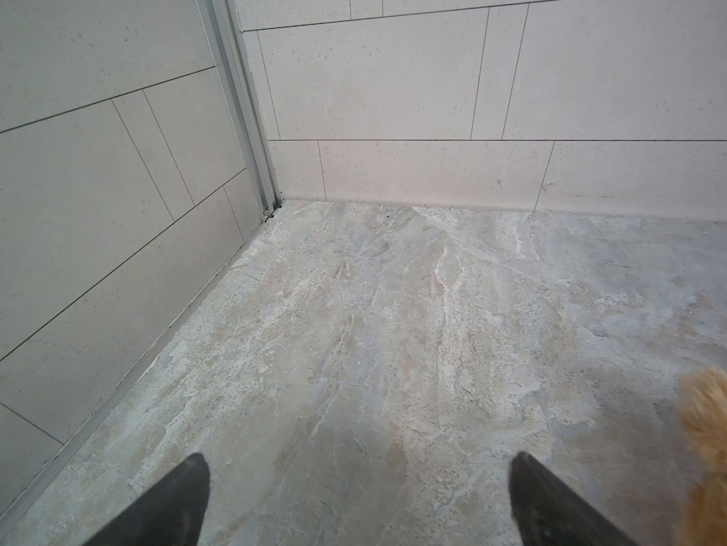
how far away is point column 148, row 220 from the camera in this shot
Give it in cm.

About 31 centimetres.

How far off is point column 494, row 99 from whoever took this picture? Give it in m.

About 0.38 metres.

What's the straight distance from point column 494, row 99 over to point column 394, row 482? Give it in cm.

About 39 centimetres.

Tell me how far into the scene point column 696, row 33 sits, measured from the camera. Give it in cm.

About 32 centimetres.

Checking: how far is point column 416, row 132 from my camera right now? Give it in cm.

About 42 centimetres.

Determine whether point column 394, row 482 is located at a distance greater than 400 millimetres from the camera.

No.

